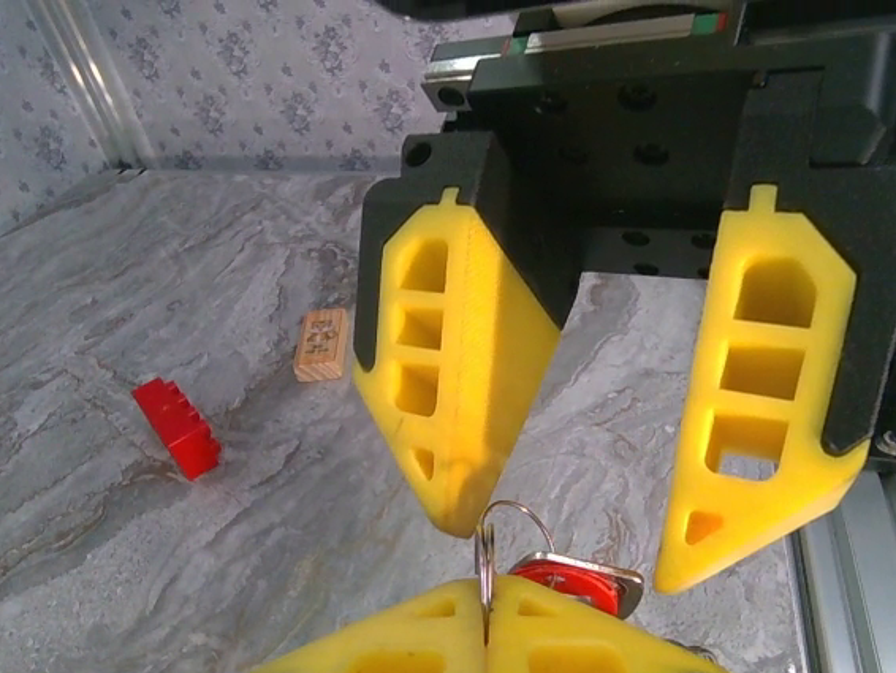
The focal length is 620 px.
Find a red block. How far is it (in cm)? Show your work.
Pixel: (176, 428)
Edge pixels: (159, 438), (198, 412)
Apparent size = sqrt((198 - 159)**2 + (438 - 412)**2) = 47 px
True size ~ 2.6 cm
Depth = focal length * true size / apparent size = 620 * 2.6 / 47 = 34.3 cm
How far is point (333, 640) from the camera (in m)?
0.072
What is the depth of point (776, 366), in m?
0.094
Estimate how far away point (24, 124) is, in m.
0.664
